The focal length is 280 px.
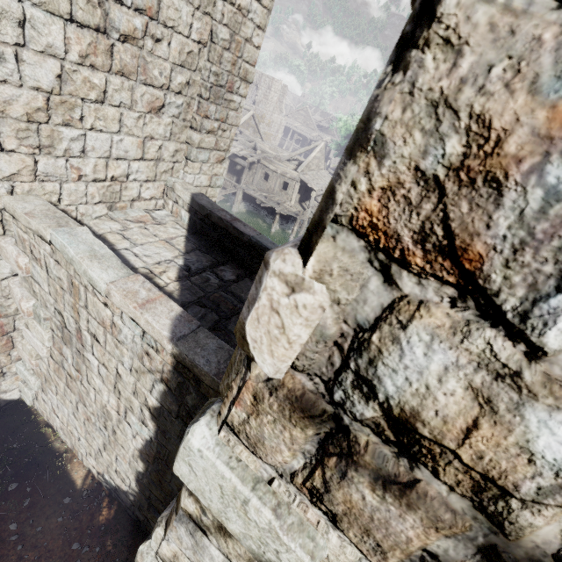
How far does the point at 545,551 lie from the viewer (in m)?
0.58

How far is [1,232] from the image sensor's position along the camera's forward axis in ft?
15.6

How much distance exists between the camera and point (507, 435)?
0.55 meters

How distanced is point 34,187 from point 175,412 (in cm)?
447

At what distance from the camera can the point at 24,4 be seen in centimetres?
353

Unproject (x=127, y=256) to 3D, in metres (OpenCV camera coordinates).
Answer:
(-2.85, -0.45, 5.22)

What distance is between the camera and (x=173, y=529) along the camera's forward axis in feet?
5.16

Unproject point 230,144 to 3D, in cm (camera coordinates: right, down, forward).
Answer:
(-134, -363, 746)

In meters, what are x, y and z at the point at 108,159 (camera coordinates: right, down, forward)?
(-3.36, -2.37, 5.48)

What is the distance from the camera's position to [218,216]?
6402mm

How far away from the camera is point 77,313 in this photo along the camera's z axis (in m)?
4.25

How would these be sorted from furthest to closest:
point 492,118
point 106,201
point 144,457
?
point 106,201, point 144,457, point 492,118

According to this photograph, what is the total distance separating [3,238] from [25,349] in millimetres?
2413

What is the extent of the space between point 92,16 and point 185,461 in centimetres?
594

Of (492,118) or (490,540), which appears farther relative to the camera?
(490,540)

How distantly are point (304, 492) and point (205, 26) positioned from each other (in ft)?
24.1

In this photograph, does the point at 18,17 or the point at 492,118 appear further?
the point at 18,17

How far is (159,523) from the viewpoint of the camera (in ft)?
5.82

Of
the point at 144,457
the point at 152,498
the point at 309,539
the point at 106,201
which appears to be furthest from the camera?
the point at 106,201

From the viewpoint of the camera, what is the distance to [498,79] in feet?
1.32

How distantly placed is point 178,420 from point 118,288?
1911 millimetres

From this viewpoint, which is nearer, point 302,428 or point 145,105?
point 302,428

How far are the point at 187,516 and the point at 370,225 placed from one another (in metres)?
1.70
